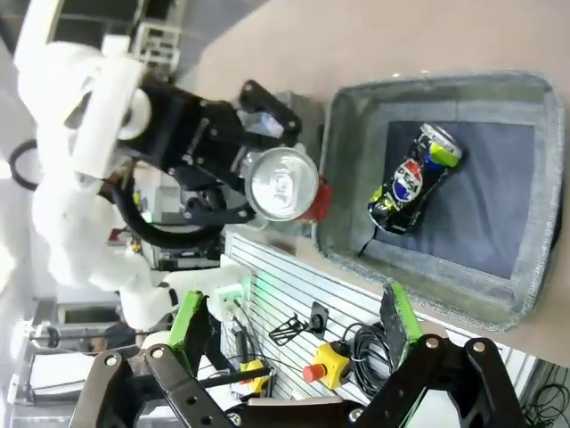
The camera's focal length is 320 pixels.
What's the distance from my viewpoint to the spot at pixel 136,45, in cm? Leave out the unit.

386.2

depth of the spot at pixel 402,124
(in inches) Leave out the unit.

15.5

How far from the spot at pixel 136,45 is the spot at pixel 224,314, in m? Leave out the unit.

4.454

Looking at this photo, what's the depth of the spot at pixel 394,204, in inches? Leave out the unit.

14.2

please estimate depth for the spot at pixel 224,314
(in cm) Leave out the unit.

105.6

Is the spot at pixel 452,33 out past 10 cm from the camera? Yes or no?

yes

